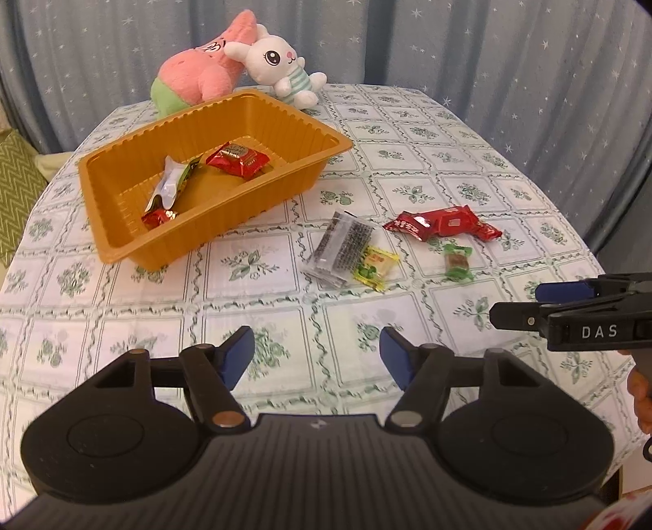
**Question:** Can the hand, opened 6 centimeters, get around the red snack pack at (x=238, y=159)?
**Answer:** Yes

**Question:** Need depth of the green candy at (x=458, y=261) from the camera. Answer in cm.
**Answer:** 27.6

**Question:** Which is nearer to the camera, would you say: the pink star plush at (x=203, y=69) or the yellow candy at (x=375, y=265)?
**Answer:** yellow candy

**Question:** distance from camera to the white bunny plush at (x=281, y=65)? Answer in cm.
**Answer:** 43.9

